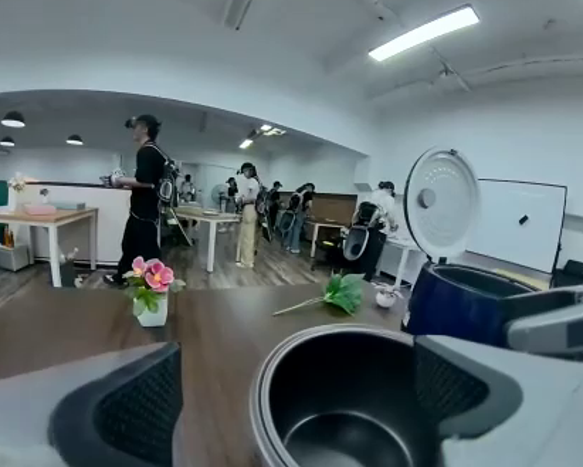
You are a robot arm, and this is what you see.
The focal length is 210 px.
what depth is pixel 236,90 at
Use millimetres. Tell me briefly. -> Measured from the camera, pixel 236,90 is 2443 millimetres away.
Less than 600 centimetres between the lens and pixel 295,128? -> yes
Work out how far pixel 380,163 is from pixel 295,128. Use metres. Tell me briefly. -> The real-world distance between pixel 380,163 and pixel 295,128 is approximately 1.636 metres.
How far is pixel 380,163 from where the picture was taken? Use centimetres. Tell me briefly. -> The z-distance from the camera to pixel 380,163 is 346.6 centimetres.
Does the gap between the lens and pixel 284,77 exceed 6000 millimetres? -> no
